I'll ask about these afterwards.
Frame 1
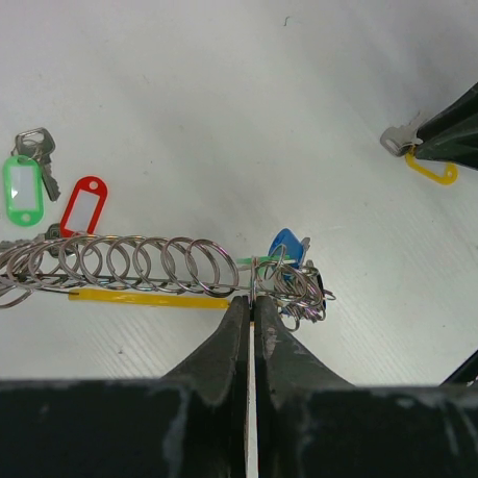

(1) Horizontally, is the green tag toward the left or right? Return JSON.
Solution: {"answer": "left"}
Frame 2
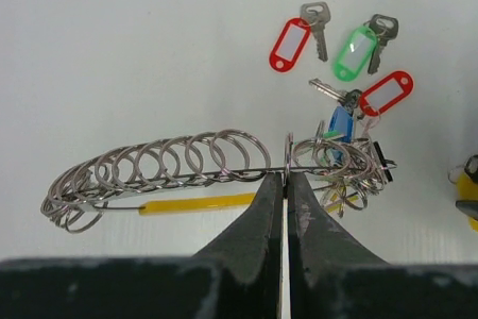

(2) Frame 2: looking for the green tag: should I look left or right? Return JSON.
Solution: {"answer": "right"}
